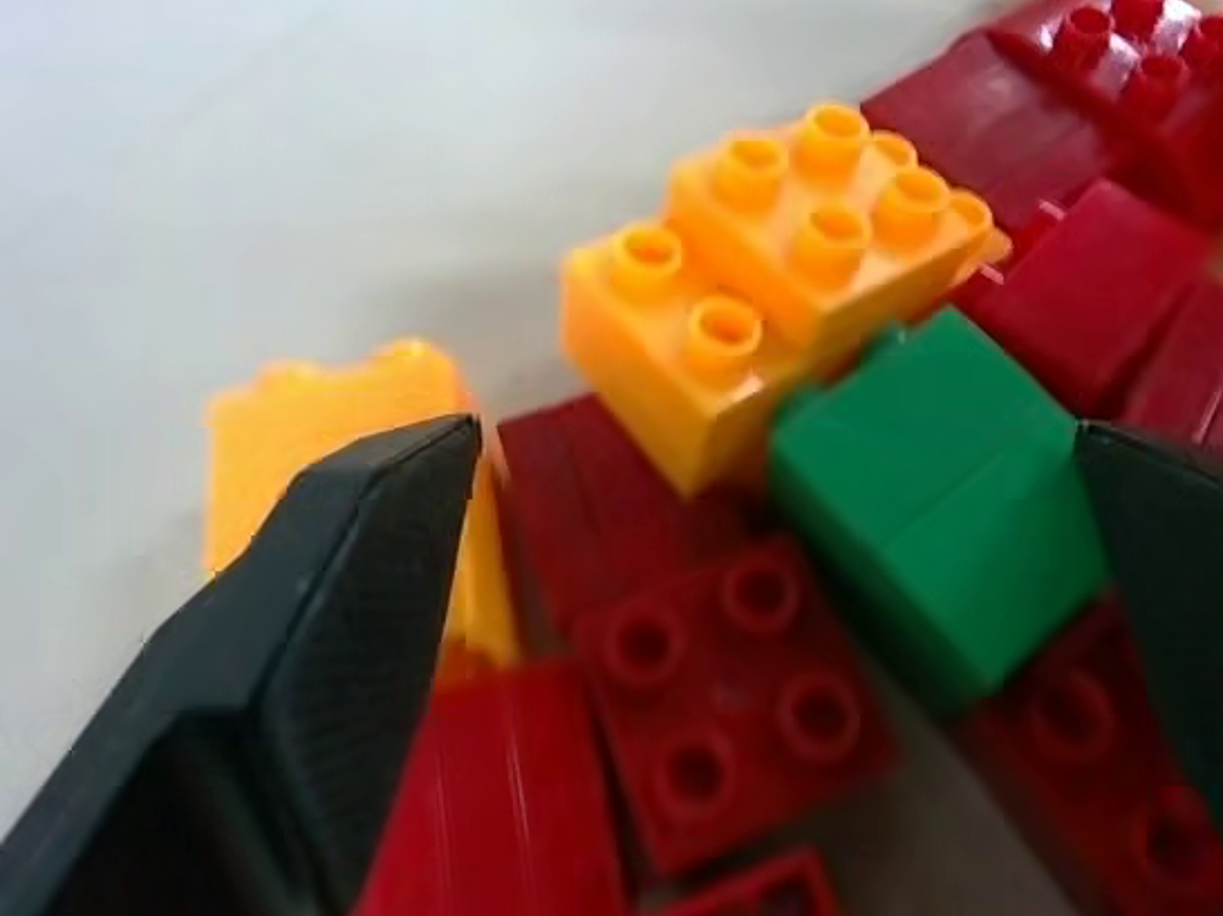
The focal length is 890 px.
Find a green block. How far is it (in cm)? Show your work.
Location: (941, 496)
Opposite edges: (851, 373), (1057, 630)
Size in pixels = sqrt((1057 - 851)^2 + (630 - 373)^2) = 329 px
Actual size: about 3.8 cm
Distance = focal length * actual size / size in pixels = 890 * 3.8 / 329 = 10.3 cm
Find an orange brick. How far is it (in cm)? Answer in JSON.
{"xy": [776, 269], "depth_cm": 11.1}
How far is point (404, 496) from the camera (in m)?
0.08
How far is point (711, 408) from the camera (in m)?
0.10
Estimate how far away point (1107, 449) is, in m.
0.09
